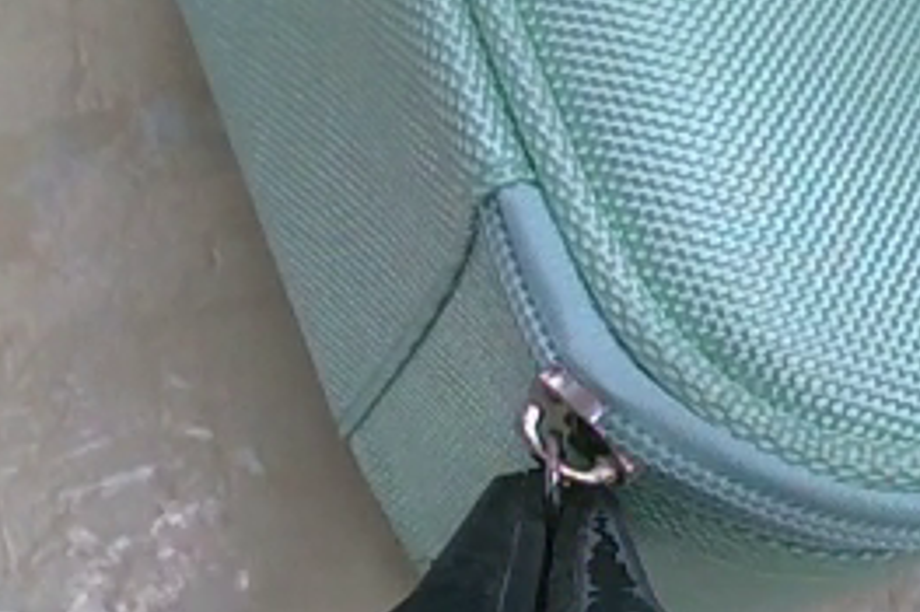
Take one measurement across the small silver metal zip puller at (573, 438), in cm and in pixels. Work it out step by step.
Actual span ≈ 1.3 cm
Opposite edges: (546, 373), (594, 489)
Span in the image = sqrt((594 - 546)^2 + (489 - 373)^2) = 126 px
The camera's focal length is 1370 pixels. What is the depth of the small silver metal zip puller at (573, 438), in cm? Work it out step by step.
Distance from the camera = focal length * actual span / span in the image = 1370 * 1.3 / 126 = 14.1 cm
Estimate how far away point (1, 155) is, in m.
0.210
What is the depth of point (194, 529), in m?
0.201
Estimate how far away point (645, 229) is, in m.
0.137
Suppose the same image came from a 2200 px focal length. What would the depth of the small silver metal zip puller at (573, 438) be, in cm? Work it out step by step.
Distance from the camera = focal length * actual span / span in the image = 2200 * 1.3 / 126 = 22.7 cm
